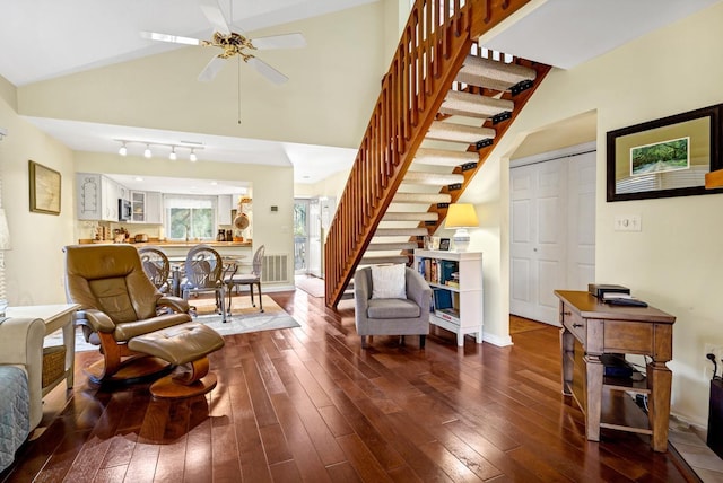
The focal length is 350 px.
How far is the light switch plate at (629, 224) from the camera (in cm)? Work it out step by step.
Edge pixels: (614, 223), (641, 223)
Physical size: about 18.9 cm
Size in pixels = 641 - 614 = 27 px
Depth = focal length * physical size / size in pixels = 350 * 18.9 / 27 = 245.0 cm
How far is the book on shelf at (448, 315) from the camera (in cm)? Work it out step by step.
Edge pixels: (434, 310), (459, 318)
Physical size: about 29.0 cm
Size in pixels = sqrt((459 - 434)^2 + (318 - 310)^2) = 26 px
Depth = focal length * physical size / size in pixels = 350 * 29.0 / 26 = 390.4 cm
